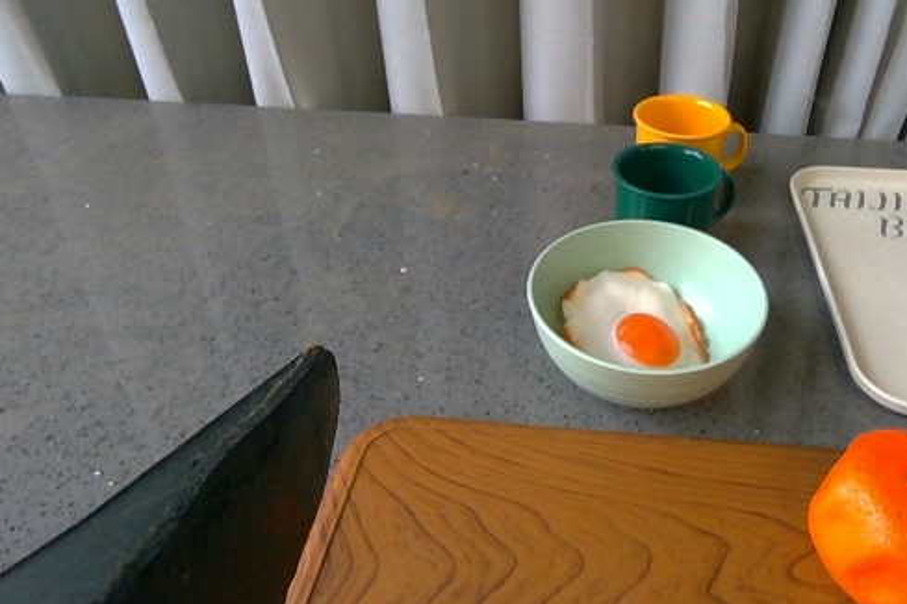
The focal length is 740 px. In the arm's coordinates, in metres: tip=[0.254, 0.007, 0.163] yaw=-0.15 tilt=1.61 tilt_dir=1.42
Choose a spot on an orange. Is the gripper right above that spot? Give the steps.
Orange: at (898, 534)
Going straight down, the gripper lands: below the image
Error right in the image ~ 0.120 m
Error up in the image ~ 0.103 m
Image right, in the arm's axes = (cos(yaw), sin(yaw)) = (cos(-0.15), sin(-0.15)) = (0.989, -0.149)
Image up, in the arm's axes = (-sin(yaw), cos(yaw)) = (0.149, 0.989)
Move = error right * image right + error up * image up = 0.120 * (0.989, -0.149) + 0.103 * (0.149, 0.989) = (0.134, 0.084) m
Goal = tip + move = (0.254, 0.007) + (0.134, 0.084) = (0.388, 0.091) m
Length of the move = sqrt(0.134**2 + 0.084**2) = 0.158 m
Lined up (within 0.02 m)? 0.158 >= 0.02, so no
